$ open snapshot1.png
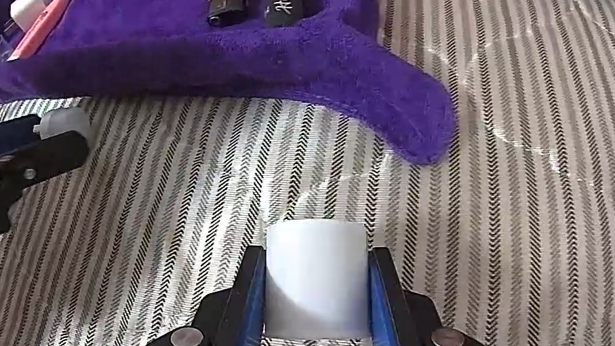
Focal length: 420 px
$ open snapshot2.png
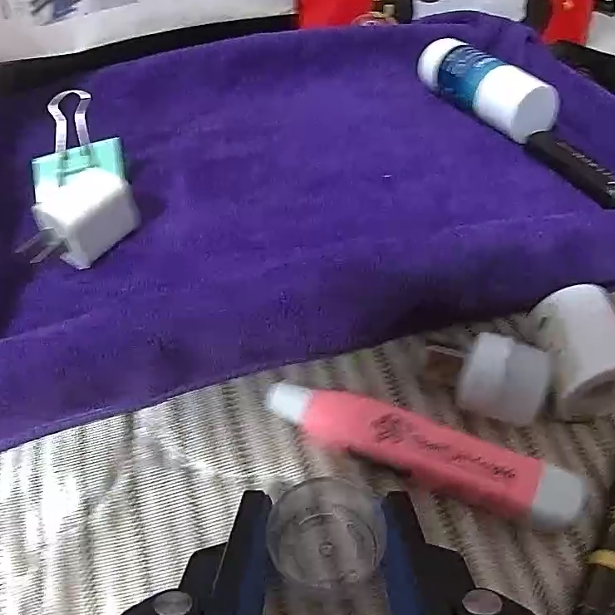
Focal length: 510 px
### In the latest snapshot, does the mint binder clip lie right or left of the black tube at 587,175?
left

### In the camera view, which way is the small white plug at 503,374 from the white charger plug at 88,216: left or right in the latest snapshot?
right

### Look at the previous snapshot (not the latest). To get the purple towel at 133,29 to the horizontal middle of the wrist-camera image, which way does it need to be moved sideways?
right

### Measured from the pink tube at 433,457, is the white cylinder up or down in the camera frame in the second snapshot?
up

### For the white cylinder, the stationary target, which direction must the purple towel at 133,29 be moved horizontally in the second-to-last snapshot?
right

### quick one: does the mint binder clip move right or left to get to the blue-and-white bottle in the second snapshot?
right

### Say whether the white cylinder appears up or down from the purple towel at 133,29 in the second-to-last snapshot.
down

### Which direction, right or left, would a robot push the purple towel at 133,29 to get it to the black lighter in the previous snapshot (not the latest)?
right

